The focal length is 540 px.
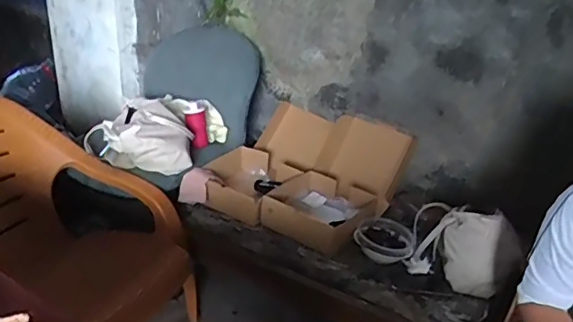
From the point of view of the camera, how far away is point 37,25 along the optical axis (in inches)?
102.21

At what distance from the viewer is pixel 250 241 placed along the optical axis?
5.197 feet

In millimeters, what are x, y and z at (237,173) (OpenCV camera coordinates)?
(-172, 42, 1867)

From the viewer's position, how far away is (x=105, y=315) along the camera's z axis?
162.7cm

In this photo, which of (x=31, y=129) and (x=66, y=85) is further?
(x=66, y=85)

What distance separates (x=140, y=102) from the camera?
1697mm

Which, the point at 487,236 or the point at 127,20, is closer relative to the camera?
the point at 487,236

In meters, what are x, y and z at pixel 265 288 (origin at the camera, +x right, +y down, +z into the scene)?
(-0.060, 0.366, 1.535)

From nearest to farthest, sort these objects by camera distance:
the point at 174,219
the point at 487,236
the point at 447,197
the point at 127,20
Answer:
the point at 487,236 < the point at 174,219 < the point at 447,197 < the point at 127,20

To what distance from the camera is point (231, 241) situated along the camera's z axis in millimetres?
1599

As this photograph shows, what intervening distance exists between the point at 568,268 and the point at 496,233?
0.336 meters

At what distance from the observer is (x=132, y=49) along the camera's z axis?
2.290 meters

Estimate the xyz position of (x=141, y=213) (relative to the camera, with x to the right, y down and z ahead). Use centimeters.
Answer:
(-42.0, 15.2, 155.7)

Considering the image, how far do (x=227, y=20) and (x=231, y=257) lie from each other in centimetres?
91.6

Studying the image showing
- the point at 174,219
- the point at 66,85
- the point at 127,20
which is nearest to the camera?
the point at 174,219

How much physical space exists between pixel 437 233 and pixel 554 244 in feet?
1.313

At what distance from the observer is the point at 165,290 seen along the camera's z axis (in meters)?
1.643

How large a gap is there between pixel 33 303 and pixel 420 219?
1.242 m

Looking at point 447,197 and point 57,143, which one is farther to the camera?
point 447,197

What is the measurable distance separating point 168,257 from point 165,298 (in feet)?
0.484

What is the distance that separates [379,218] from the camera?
1.686 meters

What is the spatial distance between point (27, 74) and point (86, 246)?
1.420m

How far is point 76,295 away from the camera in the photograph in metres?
1.601
